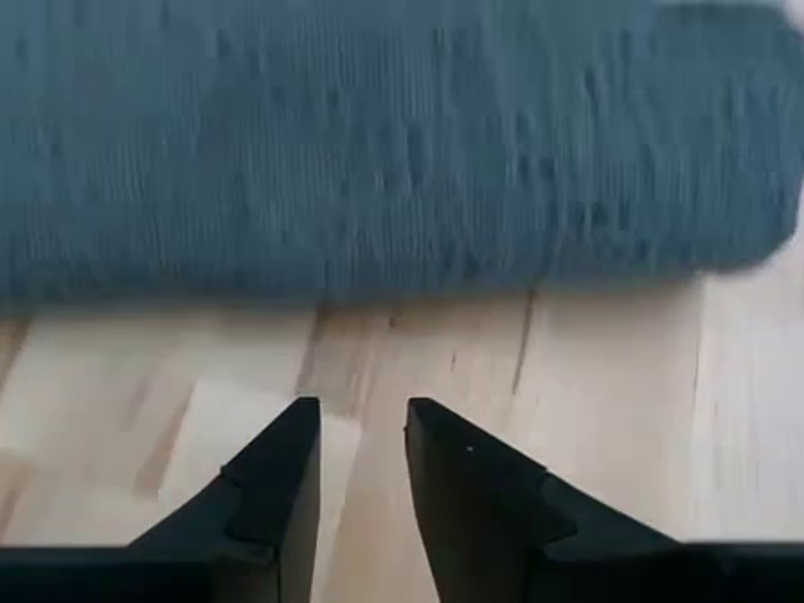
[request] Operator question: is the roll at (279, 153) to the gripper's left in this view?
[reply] yes
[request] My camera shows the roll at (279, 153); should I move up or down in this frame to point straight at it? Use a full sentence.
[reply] In this camera frame, the fingers aim at the roll at (279, 153) once they move up.
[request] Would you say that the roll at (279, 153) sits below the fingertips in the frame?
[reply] No.
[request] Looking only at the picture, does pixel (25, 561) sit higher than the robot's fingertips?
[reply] No.
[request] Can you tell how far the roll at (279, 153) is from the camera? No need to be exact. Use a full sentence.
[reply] The estimated depth of the roll at (279, 153) from the camera is 12 cm.
